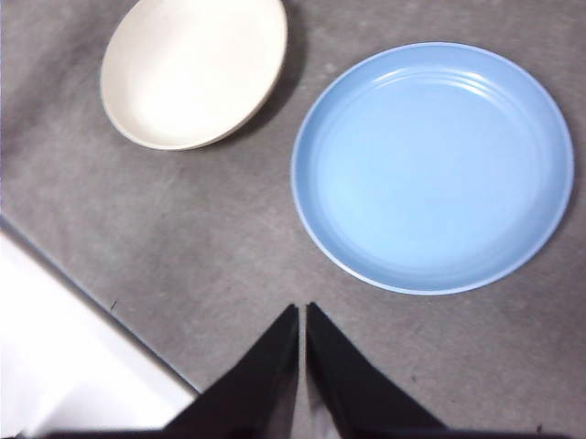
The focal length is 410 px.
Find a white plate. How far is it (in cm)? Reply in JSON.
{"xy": [192, 66], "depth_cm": 42.3}
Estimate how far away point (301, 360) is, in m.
0.320
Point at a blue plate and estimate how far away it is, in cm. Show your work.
Location: (432, 166)
Edges: (432, 43), (432, 294)
Apparent size = 294 - 43 = 251 px
Real size: about 19.7 cm
Depth = focal length * real size / apparent size = 410 * 19.7 / 251 = 32.2 cm
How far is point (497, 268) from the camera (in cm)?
28.2
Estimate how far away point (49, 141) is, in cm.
45.6
